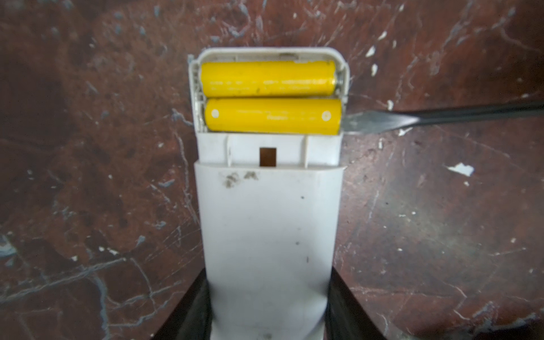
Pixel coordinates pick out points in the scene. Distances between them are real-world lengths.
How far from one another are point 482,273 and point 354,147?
0.322ft

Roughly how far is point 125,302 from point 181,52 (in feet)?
0.400

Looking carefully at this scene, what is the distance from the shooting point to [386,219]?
91 millimetres

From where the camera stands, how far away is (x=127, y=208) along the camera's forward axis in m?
0.088

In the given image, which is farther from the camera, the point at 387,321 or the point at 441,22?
the point at 387,321

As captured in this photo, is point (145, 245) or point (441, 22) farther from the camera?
point (145, 245)

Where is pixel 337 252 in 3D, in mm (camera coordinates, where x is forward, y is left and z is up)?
(95, -33, -39)

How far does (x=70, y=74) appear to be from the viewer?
73 millimetres

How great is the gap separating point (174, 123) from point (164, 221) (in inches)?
1.72

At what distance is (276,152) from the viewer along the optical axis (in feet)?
0.213

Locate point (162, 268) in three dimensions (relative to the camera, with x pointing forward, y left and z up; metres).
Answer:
(0.097, 0.056, -0.047)

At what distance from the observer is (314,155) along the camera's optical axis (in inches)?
2.55

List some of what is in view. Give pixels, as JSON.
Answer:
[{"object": "white remote control", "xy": [268, 220]}]

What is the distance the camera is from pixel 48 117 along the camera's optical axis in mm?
77

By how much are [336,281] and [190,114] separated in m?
0.089

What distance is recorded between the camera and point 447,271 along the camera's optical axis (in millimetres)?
99

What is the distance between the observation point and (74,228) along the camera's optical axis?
0.091 metres

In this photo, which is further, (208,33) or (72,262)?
(72,262)
